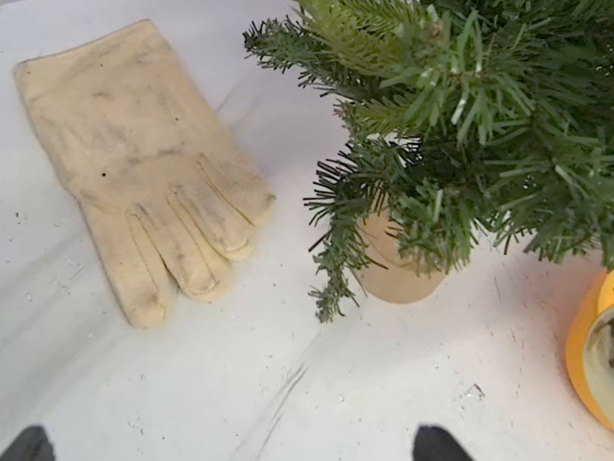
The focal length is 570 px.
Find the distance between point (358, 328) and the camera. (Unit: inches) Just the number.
16.4
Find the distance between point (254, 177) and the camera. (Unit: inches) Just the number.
17.3
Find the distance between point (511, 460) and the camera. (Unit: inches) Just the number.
15.6
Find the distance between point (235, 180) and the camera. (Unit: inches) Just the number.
17.2
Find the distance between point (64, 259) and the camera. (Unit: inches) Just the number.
15.6
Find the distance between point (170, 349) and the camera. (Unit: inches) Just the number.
15.1
